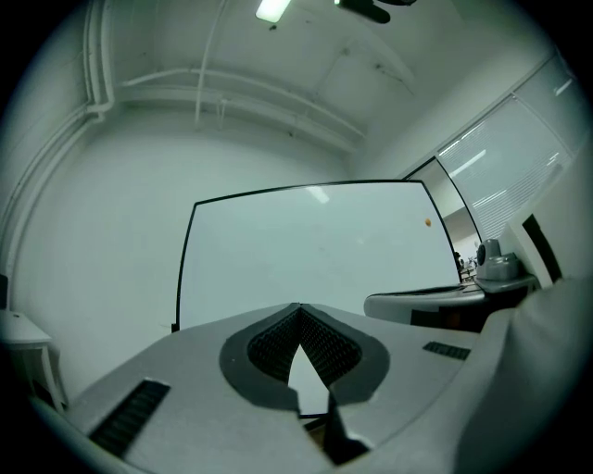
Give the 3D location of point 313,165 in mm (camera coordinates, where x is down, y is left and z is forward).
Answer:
(-995, -227, 1846)

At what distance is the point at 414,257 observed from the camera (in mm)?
428

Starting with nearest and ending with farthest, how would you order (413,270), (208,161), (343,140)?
(413,270) < (208,161) < (343,140)

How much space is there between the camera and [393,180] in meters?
0.57

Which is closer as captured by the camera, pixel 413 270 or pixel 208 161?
pixel 413 270

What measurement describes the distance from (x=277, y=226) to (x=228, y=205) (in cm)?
26.1

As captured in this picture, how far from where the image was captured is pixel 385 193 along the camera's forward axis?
1.785 feet

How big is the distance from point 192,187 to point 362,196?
1.20 m

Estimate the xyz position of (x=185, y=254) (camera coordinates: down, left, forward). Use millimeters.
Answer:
(80, 474, 499)

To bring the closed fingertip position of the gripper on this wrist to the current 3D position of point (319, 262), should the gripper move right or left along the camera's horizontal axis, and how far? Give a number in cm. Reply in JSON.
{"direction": "right", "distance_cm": 6.4}

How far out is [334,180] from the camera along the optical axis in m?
1.95

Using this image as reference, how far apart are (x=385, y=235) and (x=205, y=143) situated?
1728 mm

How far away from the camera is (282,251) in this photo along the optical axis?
0.48m

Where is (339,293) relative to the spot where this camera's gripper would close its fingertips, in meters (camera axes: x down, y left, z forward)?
(0.131, -0.124, 0.300)

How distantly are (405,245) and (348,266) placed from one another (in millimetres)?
244

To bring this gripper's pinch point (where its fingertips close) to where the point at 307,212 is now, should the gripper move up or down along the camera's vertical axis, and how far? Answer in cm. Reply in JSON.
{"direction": "up", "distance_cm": 14.2}

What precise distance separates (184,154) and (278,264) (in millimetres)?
1400

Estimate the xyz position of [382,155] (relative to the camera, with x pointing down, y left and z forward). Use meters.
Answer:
(-1.135, -1.205, 1.656)

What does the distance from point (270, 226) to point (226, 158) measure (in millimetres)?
1149

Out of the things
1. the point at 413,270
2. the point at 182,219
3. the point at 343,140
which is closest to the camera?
the point at 413,270

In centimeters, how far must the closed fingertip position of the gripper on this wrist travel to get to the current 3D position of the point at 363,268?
39.1

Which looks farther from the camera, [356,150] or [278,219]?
[356,150]

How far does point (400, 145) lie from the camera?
1366mm

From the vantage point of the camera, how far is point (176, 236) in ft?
2.51

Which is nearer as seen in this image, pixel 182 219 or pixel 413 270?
pixel 413 270

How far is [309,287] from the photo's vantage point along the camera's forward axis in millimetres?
425

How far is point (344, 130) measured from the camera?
1866mm
